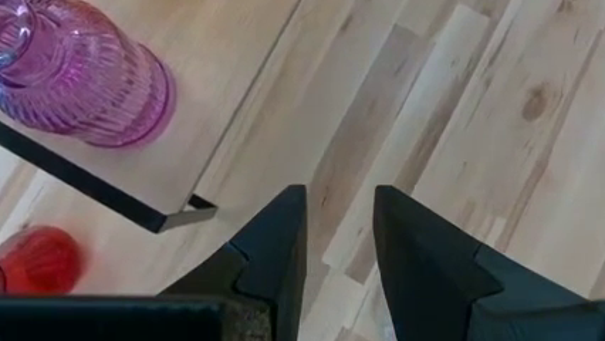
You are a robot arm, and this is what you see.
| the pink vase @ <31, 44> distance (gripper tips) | 136 millimeters |
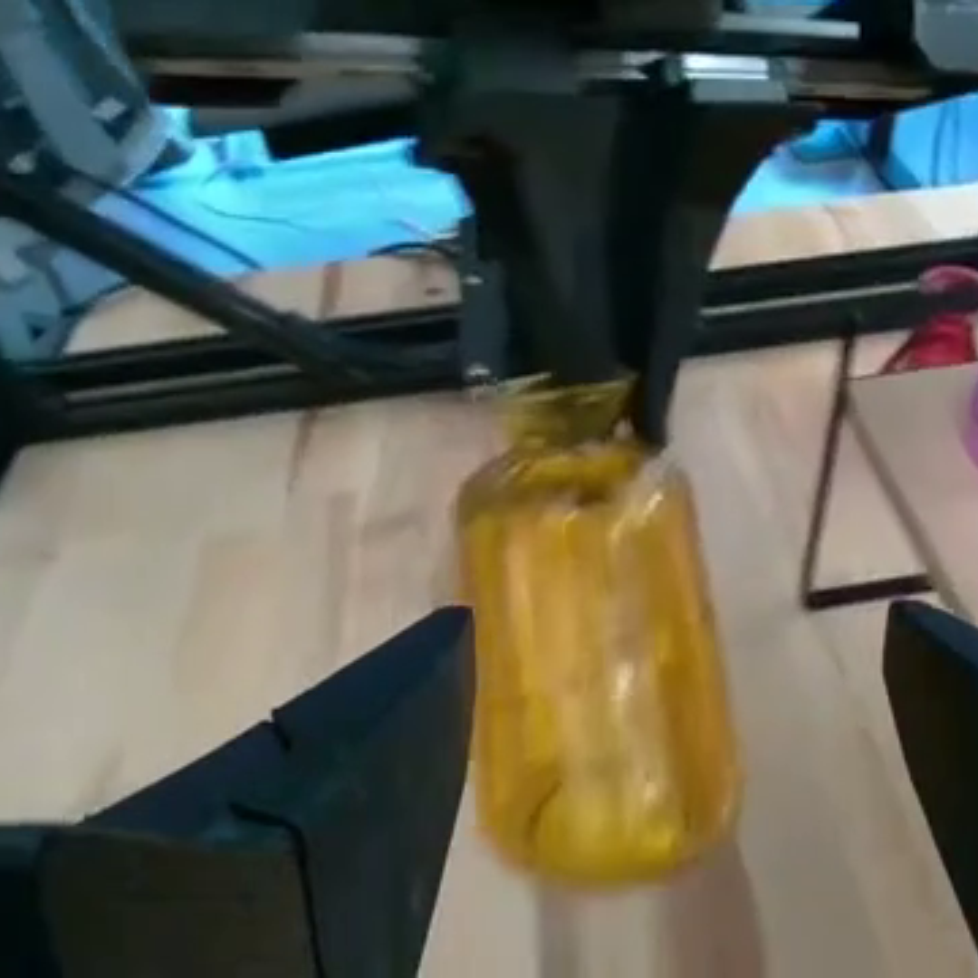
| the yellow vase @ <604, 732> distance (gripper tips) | 93 millimeters |
